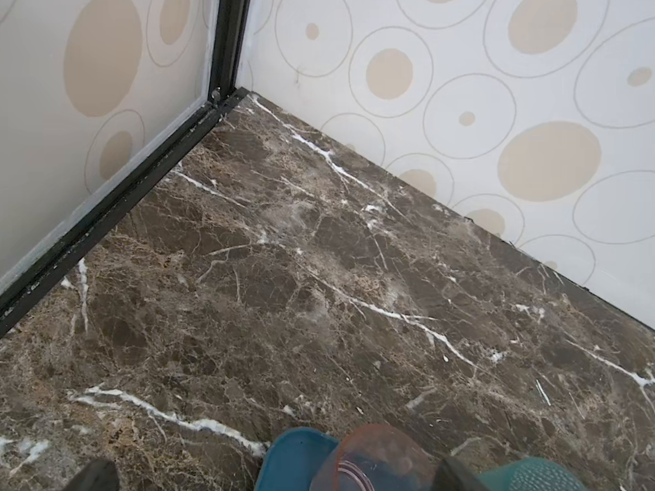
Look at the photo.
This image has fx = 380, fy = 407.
**Question:** Distance of the spot at (511, 353) from the lens, in centimetres? Roughly is fine. Don't use digits.
**Answer:** forty-six centimetres

**Question:** Distance of the spot at (443, 198) from the lens, in centimetres? Roughly is fine. Don't use digits.
**Answer:** fifty-nine centimetres

**Question:** How much farther from the camera is the spot at (189, 122) than the spot at (19, 267), in centimetres? Roughly is fine. Don't use digits.
**Answer:** twenty centimetres

**Question:** Along the camera's optical axis, how much farther is the spot at (644, 289) than the spot at (195, 329), in centimetres? Roughly is fine. Don't use digits.
**Answer:** twenty-seven centimetres

**Question:** Next, the distance between the spot at (189, 122) and the spot at (443, 198). Report lengths in centimetres. Roughly is fine. Don't use digits.
**Answer:** thirty-nine centimetres

**Question:** Depth estimate for the spot at (642, 351), please. Report lengths in centimetres. Roughly is fine. Don't use digits.
**Answer:** fifty-five centimetres

**Question:** How long would a straight line from the spot at (19, 267) to the spot at (642, 351) be, in centimetres? Roughly is fine. Don't use digits.
**Answer:** seventy-five centimetres

